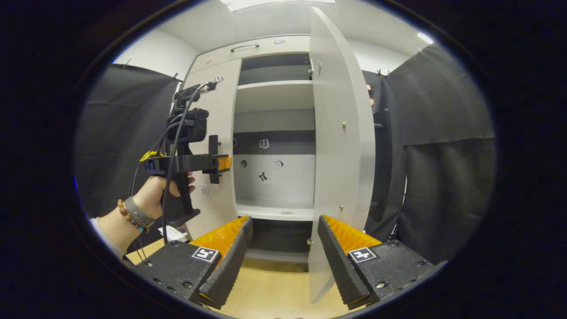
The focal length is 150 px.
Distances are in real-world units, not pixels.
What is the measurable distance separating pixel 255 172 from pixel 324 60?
0.497 metres

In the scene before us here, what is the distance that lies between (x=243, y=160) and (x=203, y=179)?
0.782ft

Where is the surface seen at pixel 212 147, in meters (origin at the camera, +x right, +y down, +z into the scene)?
(-0.172, -0.041, 0.305)

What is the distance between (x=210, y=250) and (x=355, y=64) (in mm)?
199

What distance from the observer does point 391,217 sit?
709 mm

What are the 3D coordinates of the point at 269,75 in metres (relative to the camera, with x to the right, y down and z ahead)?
(-0.056, -0.372, 0.438)

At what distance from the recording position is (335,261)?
0.074 metres

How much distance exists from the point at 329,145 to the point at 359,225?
0.128 metres

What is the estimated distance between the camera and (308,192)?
0.536 m

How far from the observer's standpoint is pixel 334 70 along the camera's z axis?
12.3 cm

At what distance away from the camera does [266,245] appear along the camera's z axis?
1.476ft

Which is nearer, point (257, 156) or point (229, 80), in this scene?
point (229, 80)

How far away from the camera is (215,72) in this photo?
0.316 meters

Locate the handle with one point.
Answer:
[213, 153]

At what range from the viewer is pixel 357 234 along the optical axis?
0.088m

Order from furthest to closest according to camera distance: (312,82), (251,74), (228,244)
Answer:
(251,74), (312,82), (228,244)

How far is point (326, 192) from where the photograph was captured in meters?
0.208

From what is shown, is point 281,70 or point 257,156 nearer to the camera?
point 281,70
